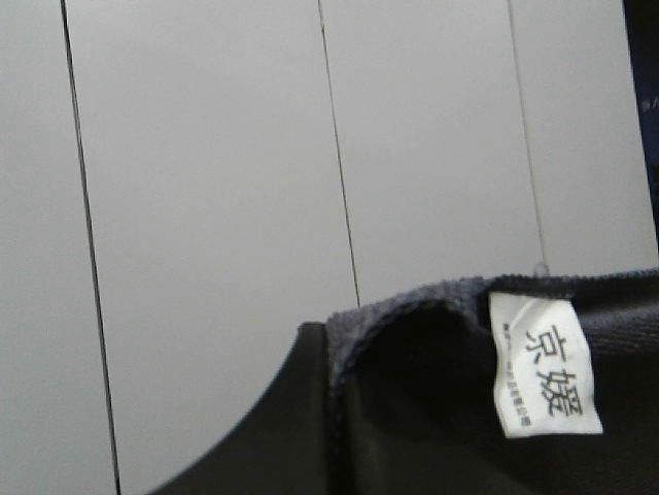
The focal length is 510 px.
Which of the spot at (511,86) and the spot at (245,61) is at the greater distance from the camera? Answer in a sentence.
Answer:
Ranking the spot at (511,86) and the spot at (245,61) by depth, the farther comes out as the spot at (511,86).
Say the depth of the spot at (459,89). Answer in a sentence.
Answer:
Relative to the camera, the spot at (459,89) sits at a depth of 655 mm.
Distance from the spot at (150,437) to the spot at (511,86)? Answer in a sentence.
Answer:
The direct distance between the spot at (511,86) and the spot at (150,437) works out to 603 mm.
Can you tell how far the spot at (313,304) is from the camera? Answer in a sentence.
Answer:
The camera sees the spot at (313,304) at a depth of 568 mm.
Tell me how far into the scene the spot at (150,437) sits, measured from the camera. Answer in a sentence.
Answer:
The spot at (150,437) has a depth from the camera of 497 mm.
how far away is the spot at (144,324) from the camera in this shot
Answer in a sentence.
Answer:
Seen from the camera, the spot at (144,324) lies at a depth of 500 mm.
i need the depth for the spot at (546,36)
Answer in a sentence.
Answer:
Along the camera's viewing axis, the spot at (546,36) is 710 mm out.
